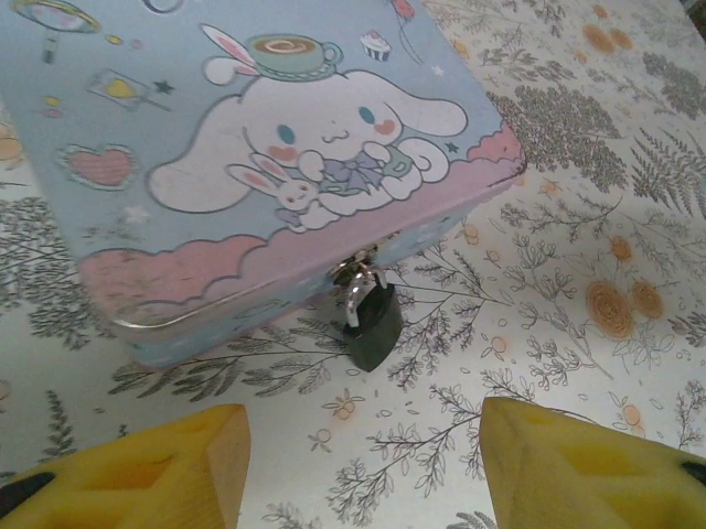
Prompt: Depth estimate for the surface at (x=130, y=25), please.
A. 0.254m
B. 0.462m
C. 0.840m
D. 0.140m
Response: D

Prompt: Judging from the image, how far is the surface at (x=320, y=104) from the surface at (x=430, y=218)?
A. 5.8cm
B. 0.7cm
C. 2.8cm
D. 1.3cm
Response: A

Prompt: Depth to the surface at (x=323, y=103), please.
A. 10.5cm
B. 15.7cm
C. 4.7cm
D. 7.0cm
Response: B

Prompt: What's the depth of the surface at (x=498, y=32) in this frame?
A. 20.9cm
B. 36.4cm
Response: B

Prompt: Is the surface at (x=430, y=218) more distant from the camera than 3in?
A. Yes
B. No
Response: A

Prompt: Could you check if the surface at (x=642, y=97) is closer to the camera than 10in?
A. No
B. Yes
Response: A

